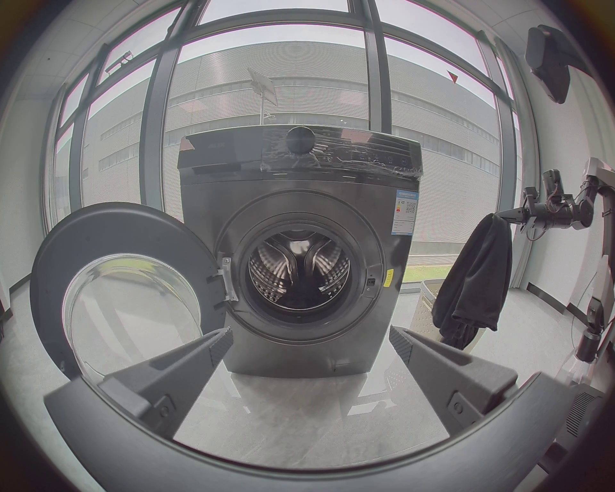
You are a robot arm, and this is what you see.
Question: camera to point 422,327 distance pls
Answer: Point 422,327 sits about 592 millimetres away.

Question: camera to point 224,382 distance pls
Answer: Point 224,382 sits about 511 millimetres away.

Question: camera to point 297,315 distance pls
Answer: Point 297,315 sits about 514 millimetres away.

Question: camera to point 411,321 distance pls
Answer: Point 411,321 sits about 869 millimetres away.

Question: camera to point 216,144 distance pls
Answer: Point 216,144 sits about 304 millimetres away.

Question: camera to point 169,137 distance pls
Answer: Point 169,137 sits about 817 millimetres away.

